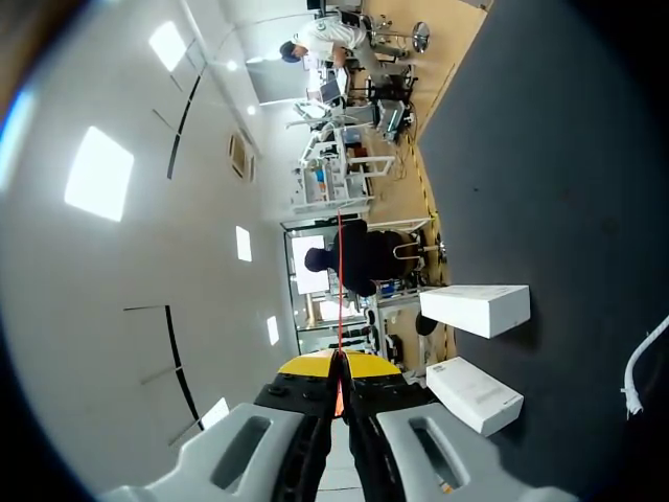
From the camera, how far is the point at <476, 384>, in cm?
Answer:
That's 36.1 centimeters.
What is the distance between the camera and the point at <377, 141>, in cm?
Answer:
Approximately 347.4 centimeters.
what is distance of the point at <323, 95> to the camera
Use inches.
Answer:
74.4 inches.
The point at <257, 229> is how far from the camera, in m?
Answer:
Depth: 4.542 meters.
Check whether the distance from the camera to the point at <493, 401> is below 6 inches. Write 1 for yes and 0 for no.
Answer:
0
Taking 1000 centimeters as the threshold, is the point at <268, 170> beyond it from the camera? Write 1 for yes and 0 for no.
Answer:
0
